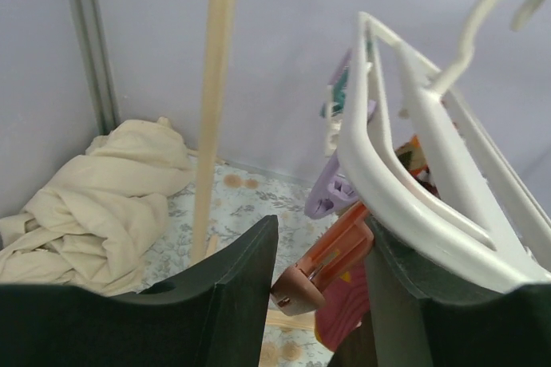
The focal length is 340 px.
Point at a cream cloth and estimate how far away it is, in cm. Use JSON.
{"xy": [89, 199], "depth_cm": 51.0}
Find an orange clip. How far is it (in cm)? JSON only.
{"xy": [333, 251], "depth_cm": 12.8}
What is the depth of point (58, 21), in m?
0.509
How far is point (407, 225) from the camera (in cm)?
10.5
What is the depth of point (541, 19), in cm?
52.5
